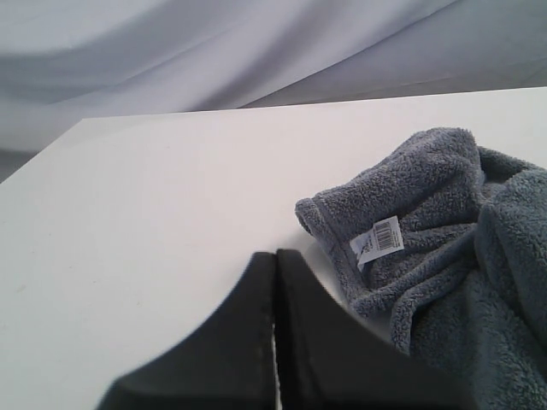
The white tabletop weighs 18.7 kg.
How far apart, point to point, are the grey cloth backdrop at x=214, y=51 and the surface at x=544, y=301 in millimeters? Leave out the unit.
776
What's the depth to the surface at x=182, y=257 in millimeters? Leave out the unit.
402
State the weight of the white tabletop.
18.7 kg
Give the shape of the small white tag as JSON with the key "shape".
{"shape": "rectangular"}
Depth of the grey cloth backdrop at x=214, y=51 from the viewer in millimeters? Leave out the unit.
869
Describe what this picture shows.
A crumpled dark grey-blue cloth with a white tag lies on a white surface in front of a pale grey backdrop, with a dark gripper at the bottom.
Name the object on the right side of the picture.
a dark grey-blue towel-like cloth
